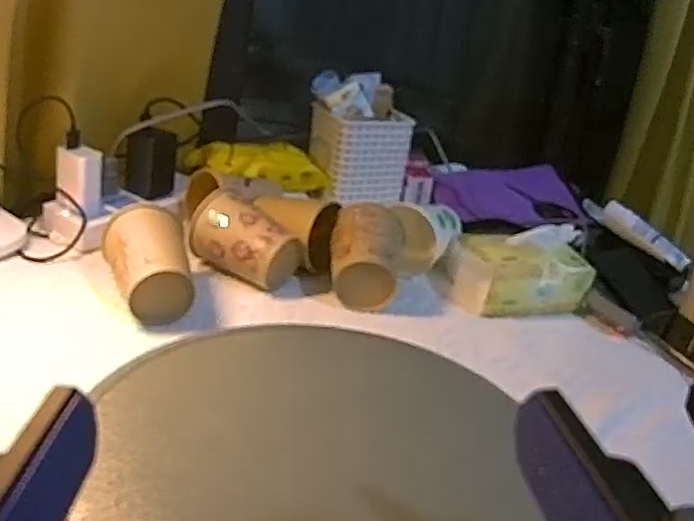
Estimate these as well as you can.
Q: Assess: is the plain tan cup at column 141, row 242 too wide for a finger spread of 6 inches?
[A] Yes [B] No
A: B
Q: what sideways direction should the plain tan cup move in to be centred in the image horizontally?
[A] left [B] right
A: B
